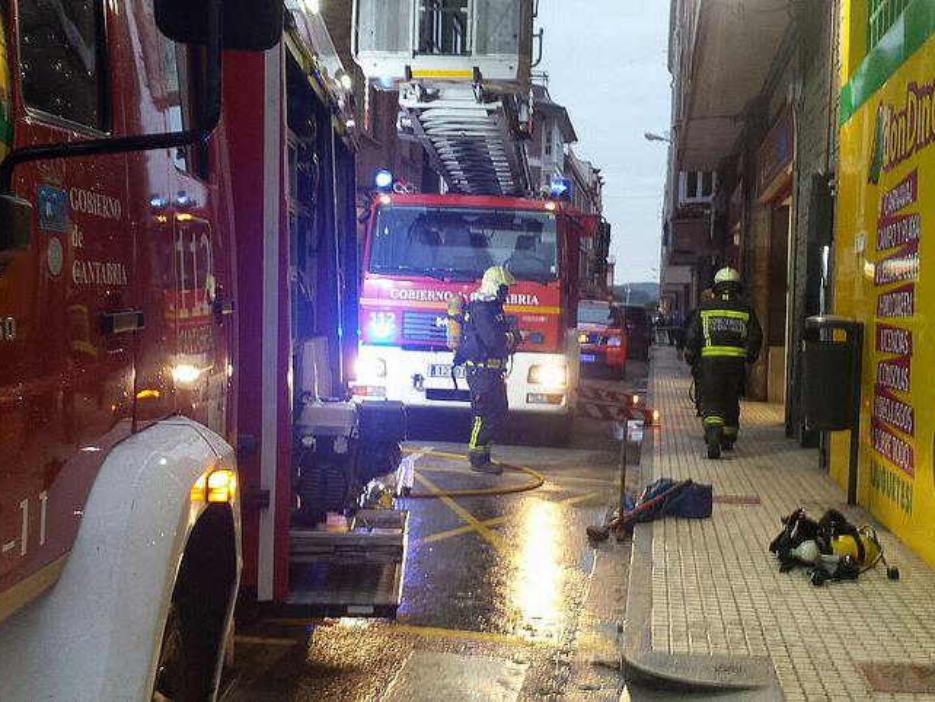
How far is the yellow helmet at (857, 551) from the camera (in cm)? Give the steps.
Endpoints: (832, 550), (884, 550)
Physical size ≈ 28.8 cm
Size in the image = 884 - 832 = 52 px
Focal length ≈ 1160 px
Depth = focal length · physical size / size in the image = 1160 · 28.8 / 52 = 642.5 cm
